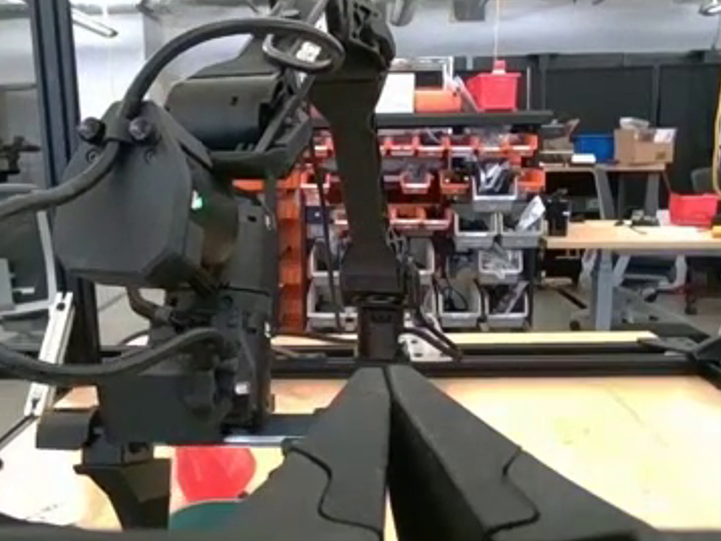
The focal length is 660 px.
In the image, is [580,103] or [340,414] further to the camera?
[580,103]

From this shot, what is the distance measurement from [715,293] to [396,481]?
400.1 centimetres

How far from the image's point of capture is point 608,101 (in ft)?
12.849

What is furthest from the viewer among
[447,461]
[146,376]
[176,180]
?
[146,376]

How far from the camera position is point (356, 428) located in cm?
7.9

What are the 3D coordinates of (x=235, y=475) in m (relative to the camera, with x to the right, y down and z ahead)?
(-0.092, 0.150, 0.469)

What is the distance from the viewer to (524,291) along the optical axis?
2360 millimetres

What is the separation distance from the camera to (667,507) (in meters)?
0.480

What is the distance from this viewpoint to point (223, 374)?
0.306 m

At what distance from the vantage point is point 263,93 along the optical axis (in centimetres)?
32.6

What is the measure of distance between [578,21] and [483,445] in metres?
5.004

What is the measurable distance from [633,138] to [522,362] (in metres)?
3.160

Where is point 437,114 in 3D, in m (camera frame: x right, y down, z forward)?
(0.251, -0.521, 2.215)

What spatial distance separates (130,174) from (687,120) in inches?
162.98

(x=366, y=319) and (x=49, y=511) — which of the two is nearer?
(x=49, y=511)

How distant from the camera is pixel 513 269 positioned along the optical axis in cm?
227.9

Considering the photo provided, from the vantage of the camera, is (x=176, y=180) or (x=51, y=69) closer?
(x=176, y=180)

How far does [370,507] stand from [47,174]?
2.397 ft

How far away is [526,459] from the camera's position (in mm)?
72

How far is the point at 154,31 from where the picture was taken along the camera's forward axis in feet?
15.101

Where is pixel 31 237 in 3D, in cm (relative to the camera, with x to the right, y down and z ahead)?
(-151.0, -15.1, 289.6)

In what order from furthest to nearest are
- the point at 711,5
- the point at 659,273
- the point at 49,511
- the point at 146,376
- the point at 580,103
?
1. the point at 711,5
2. the point at 580,103
3. the point at 659,273
4. the point at 49,511
5. the point at 146,376

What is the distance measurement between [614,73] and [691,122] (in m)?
0.506
